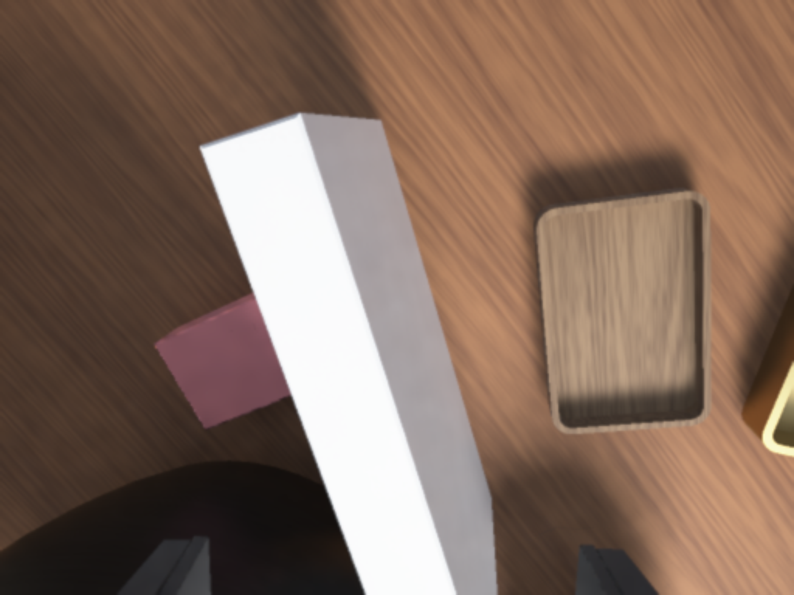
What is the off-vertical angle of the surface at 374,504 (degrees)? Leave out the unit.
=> 90
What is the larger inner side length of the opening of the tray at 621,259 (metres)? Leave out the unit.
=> 0.08
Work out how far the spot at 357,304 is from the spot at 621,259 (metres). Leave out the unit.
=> 0.13
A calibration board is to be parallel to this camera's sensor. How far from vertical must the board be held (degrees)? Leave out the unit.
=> 72
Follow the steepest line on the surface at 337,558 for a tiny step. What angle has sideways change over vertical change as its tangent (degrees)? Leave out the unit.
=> 14
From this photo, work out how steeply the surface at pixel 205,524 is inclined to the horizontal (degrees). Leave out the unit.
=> 81
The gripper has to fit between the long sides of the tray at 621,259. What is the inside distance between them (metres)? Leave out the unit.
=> 0.05
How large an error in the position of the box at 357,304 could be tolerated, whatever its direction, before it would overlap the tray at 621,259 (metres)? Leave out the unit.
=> 0.03
